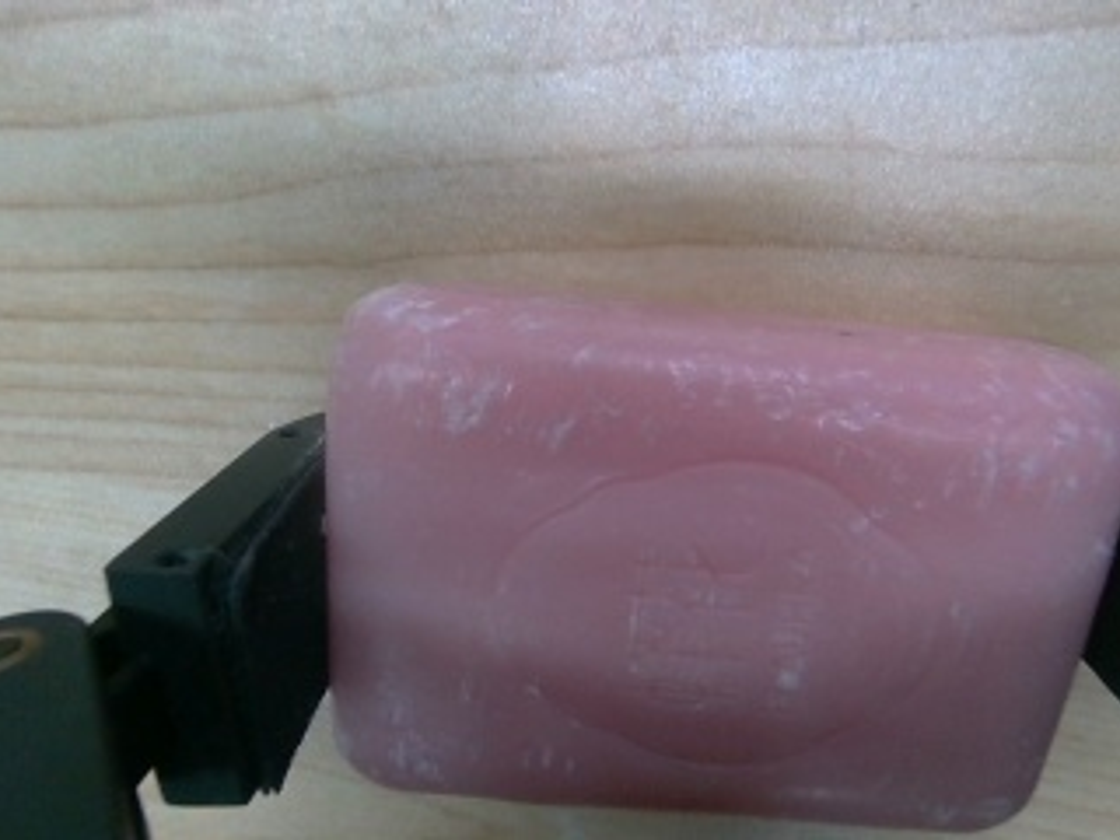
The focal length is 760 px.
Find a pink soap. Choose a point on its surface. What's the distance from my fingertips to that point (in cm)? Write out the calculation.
Where the fingertips would meet: pixel (712, 478), depth ≈ 11.2 cm
Pink soap: pixel (722, 537), depth ≈ 6.6 cm
Forward = object depth - fingertip depth = 6.6 - 11.2 = -4.6 cm
Right of the fingertips ≈ -0.3 cm
Down from the fingertips ≈ 0.2 cm
Straight-line distance = √(forward² + right² + down²) = √((-4.6)² + (-0.3)² + 0.2²) = 4.6 cm
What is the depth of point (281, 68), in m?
0.087
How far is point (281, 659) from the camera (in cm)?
6.9
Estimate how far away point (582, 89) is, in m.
0.087
